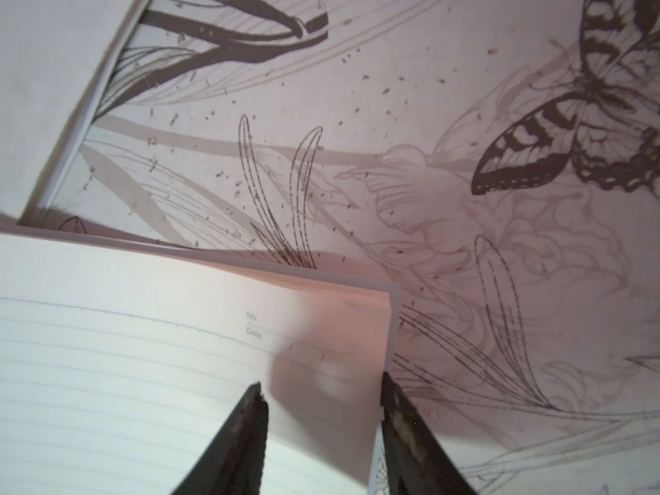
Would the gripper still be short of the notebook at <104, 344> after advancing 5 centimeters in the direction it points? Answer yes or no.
No
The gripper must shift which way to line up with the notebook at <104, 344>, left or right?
I'd say left.
